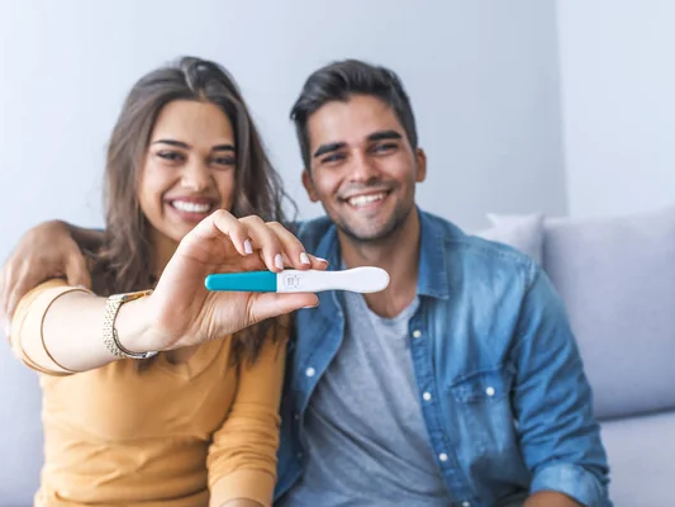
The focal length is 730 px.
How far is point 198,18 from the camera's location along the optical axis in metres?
1.66

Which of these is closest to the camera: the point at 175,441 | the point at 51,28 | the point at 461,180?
the point at 175,441

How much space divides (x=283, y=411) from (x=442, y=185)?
37.9 inches

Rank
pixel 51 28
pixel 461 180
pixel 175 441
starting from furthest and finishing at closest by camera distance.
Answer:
1. pixel 461 180
2. pixel 51 28
3. pixel 175 441

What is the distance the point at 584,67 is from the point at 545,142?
227mm

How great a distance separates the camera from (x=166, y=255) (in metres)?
1.13

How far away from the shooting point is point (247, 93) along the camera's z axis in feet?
5.69

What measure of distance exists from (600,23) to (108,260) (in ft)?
4.97

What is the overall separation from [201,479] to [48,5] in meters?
1.07

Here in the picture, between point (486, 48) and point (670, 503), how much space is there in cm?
125

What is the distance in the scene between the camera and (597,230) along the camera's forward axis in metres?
1.50

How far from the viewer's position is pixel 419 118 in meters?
1.92

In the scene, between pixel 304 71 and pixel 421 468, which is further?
pixel 304 71

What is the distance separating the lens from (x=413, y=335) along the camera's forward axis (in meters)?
1.11

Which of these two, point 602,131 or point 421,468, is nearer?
point 421,468

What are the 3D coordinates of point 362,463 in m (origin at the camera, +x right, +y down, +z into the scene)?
(0.04, 0.32, 1.10)

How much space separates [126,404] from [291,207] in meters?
0.89

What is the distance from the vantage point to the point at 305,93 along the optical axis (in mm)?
1196

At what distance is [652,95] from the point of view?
1.83 metres

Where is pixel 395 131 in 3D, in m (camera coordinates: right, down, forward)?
(0.09, -0.20, 1.16)

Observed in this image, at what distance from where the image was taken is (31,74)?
1537 mm

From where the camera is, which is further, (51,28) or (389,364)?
(51,28)

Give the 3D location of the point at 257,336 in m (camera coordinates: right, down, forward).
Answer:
(-0.12, 0.12, 1.09)
